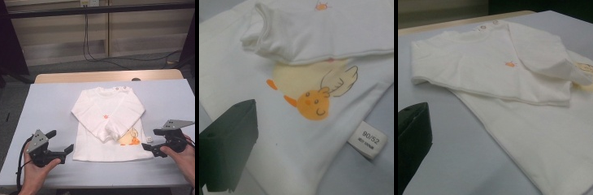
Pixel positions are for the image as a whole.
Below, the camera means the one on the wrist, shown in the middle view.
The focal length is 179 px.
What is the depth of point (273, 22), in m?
0.21
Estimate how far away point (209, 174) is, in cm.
6.5
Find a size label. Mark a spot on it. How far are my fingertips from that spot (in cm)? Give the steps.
Where the fingertips would meet: at (325, 106), depth ≈ 11.2 cm
Size label: at (367, 142), depth ≈ 13.5 cm
Ahead = object depth - fingertip depth = 13.5 - 11.2 = 2.3 cm
Right of the fingertips ≈ 3.3 cm
Down from the fingertips ≈ 2.9 cm
Straight-line distance = sqrt(ahead^2 + right^2 + down^2) = sqrt(2.3^2 + 3.3^2 + 2.9^2) = 5.0 cm
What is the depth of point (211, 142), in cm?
6.2
